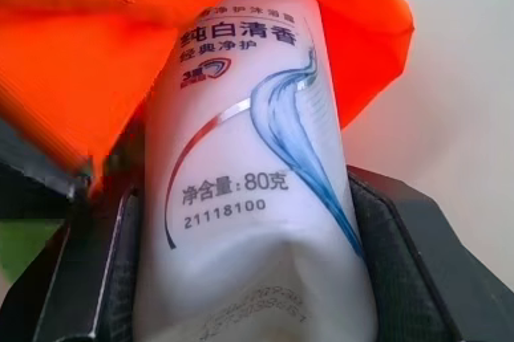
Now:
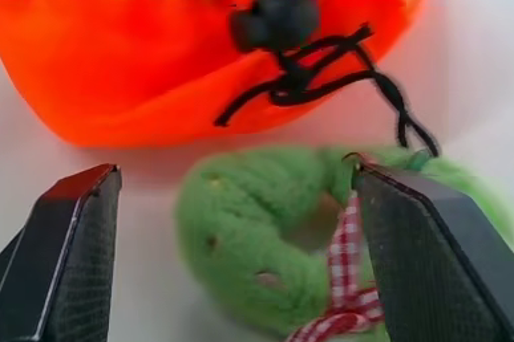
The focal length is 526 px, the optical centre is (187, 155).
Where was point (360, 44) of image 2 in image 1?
moved
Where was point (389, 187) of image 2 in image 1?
on the gripper
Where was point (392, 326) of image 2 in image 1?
on the gripper
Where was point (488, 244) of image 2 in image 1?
on the gripper
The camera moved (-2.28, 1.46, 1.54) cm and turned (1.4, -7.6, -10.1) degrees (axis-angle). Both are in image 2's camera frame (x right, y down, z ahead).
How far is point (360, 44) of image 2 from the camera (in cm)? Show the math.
Match in image 1: it moved, so can't triangulate
Depth ≈ 14.2 cm
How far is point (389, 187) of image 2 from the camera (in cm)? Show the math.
Match in image 1: it moves with the camera, so can't triangulate
Depth ≈ 8.7 cm
